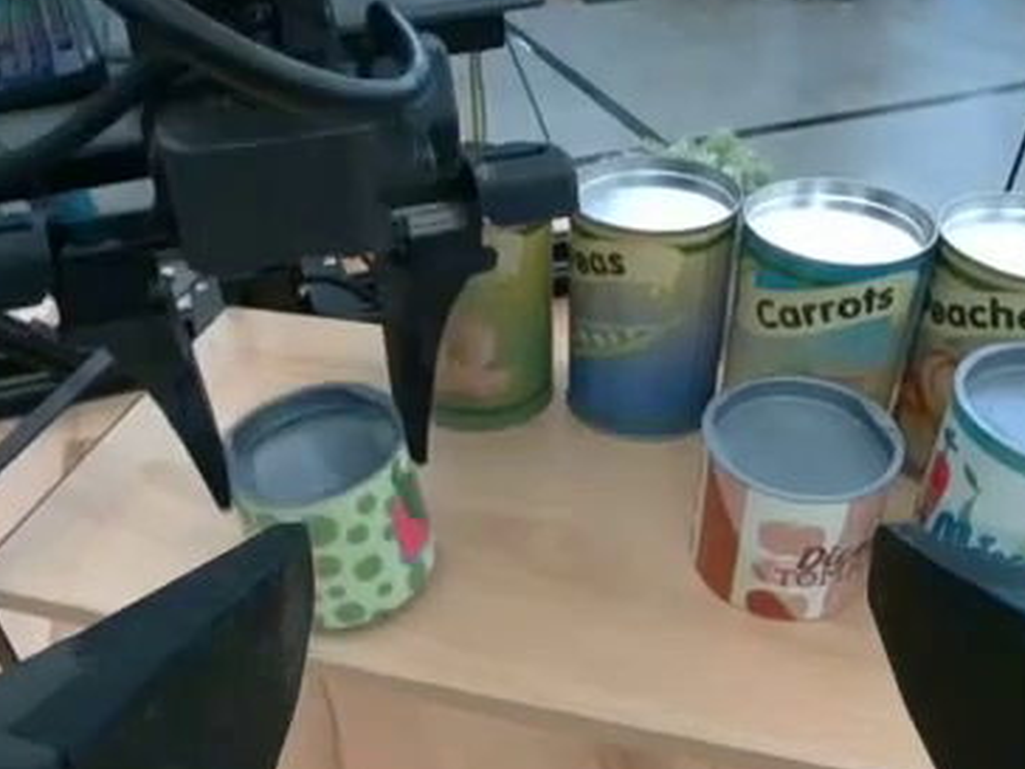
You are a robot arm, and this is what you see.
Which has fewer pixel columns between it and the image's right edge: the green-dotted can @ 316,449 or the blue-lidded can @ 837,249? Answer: the blue-lidded can
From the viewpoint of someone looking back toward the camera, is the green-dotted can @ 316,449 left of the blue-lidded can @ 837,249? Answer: no
